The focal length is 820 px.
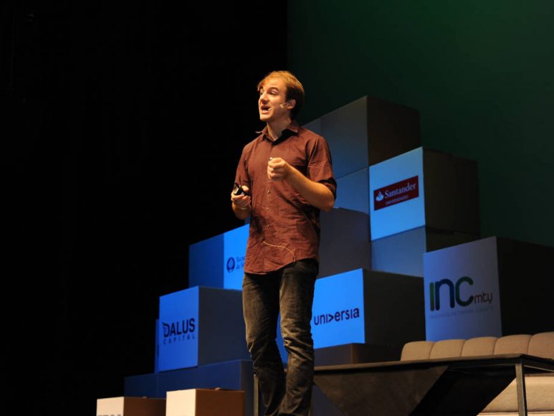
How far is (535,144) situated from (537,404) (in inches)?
77.3

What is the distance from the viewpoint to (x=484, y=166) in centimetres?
444

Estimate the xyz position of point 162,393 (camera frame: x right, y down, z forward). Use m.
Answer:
(-0.60, 0.96, 4.27)

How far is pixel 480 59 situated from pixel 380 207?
110 cm

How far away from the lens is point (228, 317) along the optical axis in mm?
4159

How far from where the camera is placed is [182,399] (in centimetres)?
219

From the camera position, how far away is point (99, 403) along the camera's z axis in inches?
100

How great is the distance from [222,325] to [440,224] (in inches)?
46.8

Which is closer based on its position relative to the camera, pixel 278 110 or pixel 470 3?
pixel 278 110

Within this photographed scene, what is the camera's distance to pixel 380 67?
5.23 m

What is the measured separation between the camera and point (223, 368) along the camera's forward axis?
3.80 m

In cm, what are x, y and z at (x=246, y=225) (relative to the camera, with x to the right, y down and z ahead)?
(-16, 9, 439)

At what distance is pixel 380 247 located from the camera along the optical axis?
13.5ft

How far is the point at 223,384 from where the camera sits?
12.4 feet

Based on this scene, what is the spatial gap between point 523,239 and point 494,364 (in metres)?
2.43

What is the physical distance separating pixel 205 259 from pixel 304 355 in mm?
3051

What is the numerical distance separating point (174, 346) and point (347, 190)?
4.01 feet

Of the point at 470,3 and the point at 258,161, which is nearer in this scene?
the point at 258,161

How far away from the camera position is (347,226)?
4158 millimetres

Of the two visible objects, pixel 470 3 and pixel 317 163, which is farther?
pixel 470 3

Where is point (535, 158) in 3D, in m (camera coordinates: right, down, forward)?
(1.30, -0.25, 4.16)

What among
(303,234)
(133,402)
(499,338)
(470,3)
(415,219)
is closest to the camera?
(303,234)

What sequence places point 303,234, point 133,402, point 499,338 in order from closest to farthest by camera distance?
point 303,234
point 133,402
point 499,338
